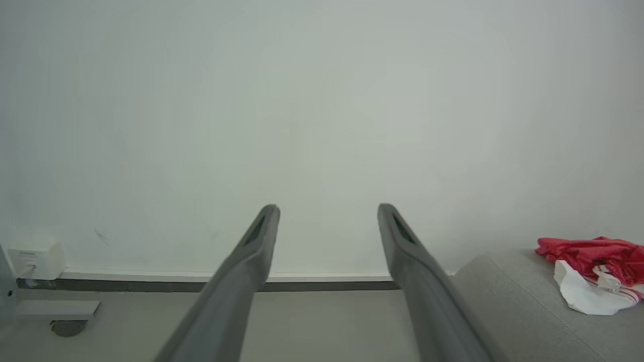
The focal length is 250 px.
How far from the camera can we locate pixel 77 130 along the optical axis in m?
0.493

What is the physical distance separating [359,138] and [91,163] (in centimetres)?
61.8

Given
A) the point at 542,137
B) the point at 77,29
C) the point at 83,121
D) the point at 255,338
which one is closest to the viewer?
the point at 77,29

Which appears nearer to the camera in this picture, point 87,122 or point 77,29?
point 77,29

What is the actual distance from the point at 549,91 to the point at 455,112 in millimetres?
302

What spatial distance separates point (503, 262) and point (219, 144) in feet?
2.296

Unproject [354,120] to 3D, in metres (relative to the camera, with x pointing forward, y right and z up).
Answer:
(0.601, 0.079, 0.173)

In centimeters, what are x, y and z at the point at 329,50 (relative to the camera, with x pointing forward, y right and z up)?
(52.8, 1.6, 30.6)

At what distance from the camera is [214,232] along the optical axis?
2.132ft

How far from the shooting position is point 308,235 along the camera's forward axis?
0.712m

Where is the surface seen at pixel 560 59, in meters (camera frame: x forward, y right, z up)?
(0.631, 0.648, 0.362)

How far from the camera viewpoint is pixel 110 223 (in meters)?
0.584

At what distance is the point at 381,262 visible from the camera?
2.672 ft

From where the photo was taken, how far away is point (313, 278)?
767mm

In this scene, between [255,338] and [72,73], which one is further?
[255,338]

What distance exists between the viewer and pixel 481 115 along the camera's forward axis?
25.92 inches

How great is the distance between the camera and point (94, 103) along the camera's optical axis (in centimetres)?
48.2

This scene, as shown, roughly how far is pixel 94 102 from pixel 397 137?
0.681m

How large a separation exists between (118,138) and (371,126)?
0.572m

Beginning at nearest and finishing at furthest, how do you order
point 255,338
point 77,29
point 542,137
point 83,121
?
1. point 77,29
2. point 83,121
3. point 255,338
4. point 542,137

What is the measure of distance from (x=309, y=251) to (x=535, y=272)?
21.28 inches

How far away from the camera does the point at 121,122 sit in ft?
1.655
